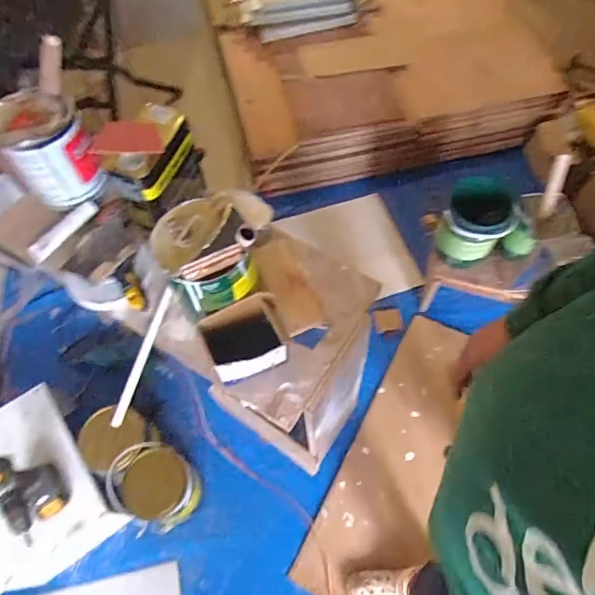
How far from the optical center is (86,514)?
1.098 metres

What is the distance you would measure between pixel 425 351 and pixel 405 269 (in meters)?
0.339

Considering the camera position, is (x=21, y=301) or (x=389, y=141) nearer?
(x=21, y=301)

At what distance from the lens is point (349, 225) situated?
1706mm

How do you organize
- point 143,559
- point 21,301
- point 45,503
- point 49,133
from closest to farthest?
1. point 49,133
2. point 45,503
3. point 143,559
4. point 21,301

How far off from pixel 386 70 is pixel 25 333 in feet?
5.352

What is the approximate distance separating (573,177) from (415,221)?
0.532 meters

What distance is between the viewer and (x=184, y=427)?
136.3 cm

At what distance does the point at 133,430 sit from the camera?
120.5 centimetres

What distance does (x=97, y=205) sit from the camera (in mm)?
1025

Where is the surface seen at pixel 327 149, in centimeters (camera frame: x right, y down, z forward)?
(11.0, -54.1, 169.6)

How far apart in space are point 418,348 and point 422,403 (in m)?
0.171

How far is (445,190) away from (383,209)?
0.312 m

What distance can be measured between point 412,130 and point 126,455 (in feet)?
4.721

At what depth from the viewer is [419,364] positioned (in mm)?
1423

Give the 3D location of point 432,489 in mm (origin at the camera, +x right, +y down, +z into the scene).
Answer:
(367, 521, 1259)

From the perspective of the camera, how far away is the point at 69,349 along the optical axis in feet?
4.794

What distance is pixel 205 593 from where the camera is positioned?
1.184m

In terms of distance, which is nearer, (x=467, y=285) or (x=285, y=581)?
(x=285, y=581)

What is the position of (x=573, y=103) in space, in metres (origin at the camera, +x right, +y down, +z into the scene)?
(1.010, -0.711, 1.696)

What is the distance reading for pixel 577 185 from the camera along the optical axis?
1565 millimetres

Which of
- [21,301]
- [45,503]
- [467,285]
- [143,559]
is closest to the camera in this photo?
[45,503]

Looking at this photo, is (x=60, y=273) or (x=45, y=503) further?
(x=45, y=503)
